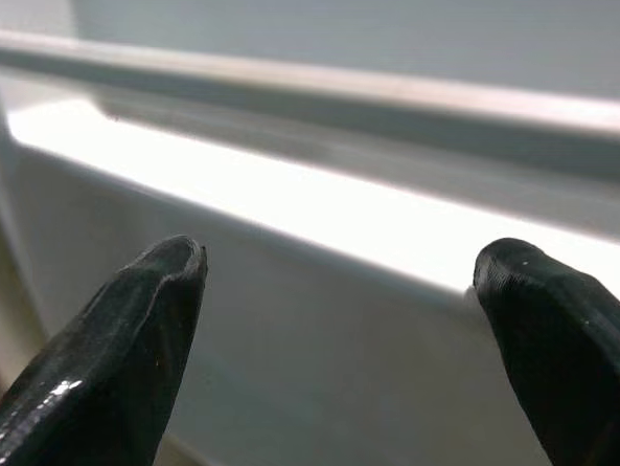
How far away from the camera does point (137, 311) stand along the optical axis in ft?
0.214

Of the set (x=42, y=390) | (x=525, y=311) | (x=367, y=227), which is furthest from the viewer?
(x=367, y=227)

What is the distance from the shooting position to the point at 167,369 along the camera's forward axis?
7.7 centimetres

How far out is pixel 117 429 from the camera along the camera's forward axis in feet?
0.208

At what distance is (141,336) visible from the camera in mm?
65

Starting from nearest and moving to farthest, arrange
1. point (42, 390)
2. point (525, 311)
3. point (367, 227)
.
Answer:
point (42, 390)
point (525, 311)
point (367, 227)

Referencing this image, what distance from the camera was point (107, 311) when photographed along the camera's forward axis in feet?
0.211

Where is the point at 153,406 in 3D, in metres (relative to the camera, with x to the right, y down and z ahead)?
(-0.027, 0.030, 0.073)

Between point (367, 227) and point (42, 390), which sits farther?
point (367, 227)

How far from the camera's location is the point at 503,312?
8.6cm

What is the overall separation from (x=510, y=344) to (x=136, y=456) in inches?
2.81

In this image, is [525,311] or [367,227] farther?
[367,227]

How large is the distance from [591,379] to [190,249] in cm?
7.5

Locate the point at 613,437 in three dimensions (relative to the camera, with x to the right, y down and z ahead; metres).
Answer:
(0.043, 0.029, 0.061)

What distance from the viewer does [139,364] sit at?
0.216 feet

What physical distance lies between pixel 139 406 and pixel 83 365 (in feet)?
0.048

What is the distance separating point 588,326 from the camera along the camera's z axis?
65 millimetres

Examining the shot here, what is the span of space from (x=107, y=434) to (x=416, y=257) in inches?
3.02

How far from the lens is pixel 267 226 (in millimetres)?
128

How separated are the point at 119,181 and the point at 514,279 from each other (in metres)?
0.140

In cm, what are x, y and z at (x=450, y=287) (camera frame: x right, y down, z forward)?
(3.3, 1.3, 10.1)

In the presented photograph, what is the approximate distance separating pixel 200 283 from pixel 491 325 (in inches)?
2.53
